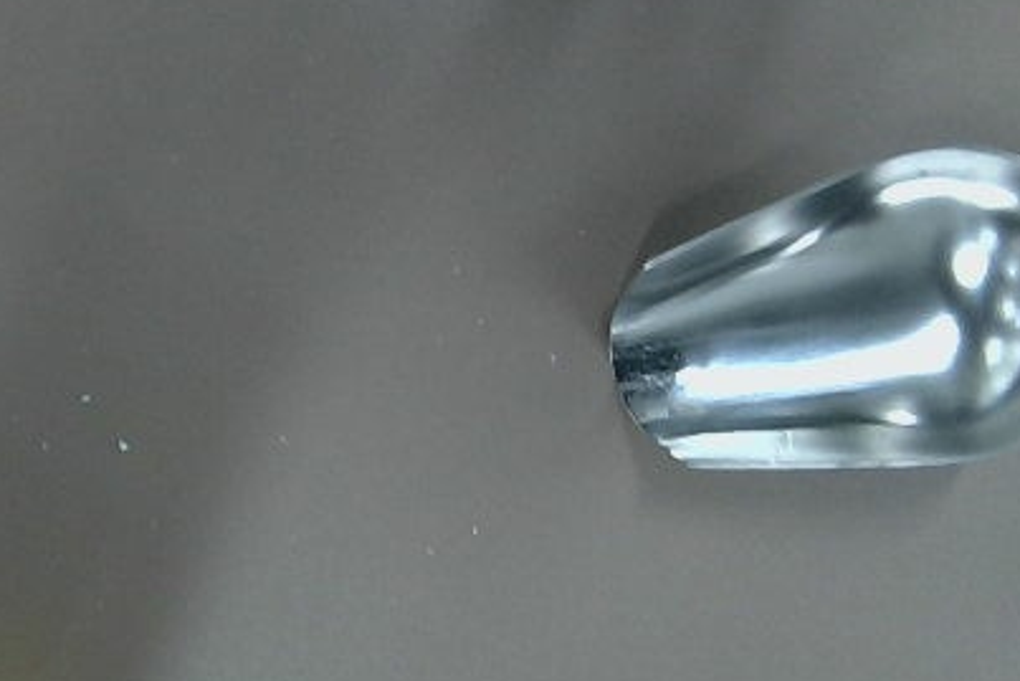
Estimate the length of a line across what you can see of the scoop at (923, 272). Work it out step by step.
Actual size ≈ 9.6 cm
Endpoints: (919, 154), (932, 465)
Size in the image = sqrt((932 - 919)^2 + (465 - 154)^2) = 311 px
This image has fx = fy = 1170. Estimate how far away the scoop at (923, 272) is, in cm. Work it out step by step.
Depth = focal length * actual size / size in the image = 1170 * 9.6 / 311 = 36.1 cm
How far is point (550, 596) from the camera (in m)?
0.386
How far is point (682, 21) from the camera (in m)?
0.386
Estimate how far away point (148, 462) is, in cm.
37.6
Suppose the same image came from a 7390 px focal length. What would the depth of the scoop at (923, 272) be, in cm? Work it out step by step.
Depth = focal length * actual size / size in the image = 7390 * 9.6 / 311 = 228.1 cm
